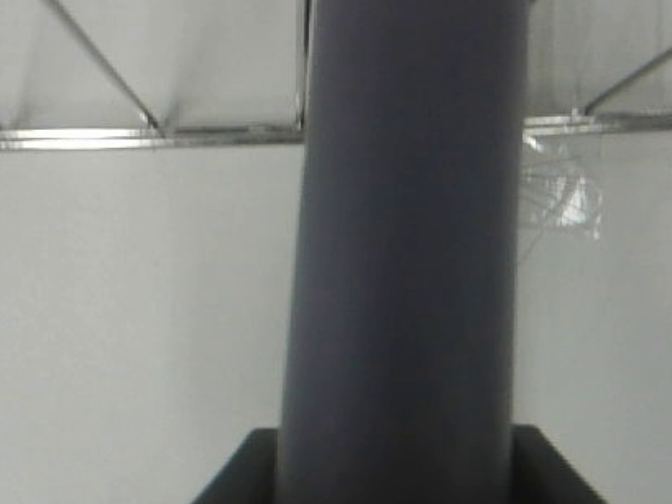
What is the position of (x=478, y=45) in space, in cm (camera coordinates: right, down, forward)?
(1.8, -2.6, 10.4)

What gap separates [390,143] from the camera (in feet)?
0.329

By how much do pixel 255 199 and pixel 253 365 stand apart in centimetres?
4.4

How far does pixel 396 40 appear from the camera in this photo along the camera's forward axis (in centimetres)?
10.3

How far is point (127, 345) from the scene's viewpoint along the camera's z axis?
21.8 cm

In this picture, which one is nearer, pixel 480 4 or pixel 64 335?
pixel 480 4

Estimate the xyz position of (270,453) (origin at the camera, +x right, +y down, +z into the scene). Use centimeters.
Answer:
(-0.8, 2.6, 10.5)

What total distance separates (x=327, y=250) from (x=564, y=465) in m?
0.041

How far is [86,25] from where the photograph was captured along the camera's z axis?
0.218m

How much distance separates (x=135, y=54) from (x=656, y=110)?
0.140 meters

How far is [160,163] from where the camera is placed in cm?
21.9

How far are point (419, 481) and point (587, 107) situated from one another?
6.20 inches

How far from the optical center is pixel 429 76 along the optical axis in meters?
0.102

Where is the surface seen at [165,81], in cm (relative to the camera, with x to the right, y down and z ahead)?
(-4.4, -4.4, 21.9)

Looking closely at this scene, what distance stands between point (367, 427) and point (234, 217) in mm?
133

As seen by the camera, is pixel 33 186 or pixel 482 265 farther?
pixel 33 186

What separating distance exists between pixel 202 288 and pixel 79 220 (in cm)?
3.6

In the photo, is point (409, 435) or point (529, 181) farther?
point (529, 181)

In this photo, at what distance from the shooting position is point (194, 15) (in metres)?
0.219

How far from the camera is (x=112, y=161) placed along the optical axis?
21.8cm

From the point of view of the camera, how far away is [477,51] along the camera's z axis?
0.104 metres
